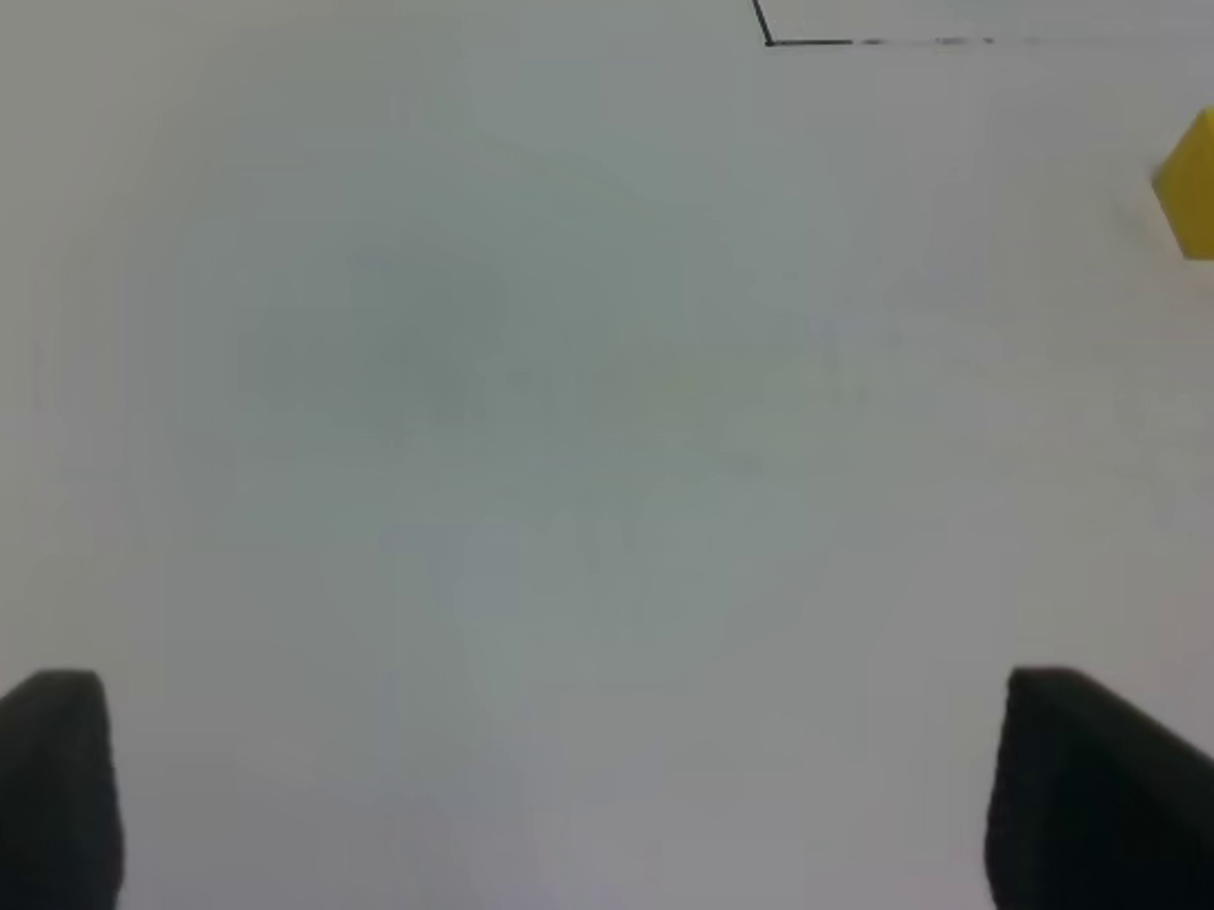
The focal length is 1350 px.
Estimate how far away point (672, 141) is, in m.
0.490
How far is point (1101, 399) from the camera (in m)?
0.433
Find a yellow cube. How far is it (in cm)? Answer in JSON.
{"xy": [1195, 181], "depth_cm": 48.4}
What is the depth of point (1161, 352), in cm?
44.7
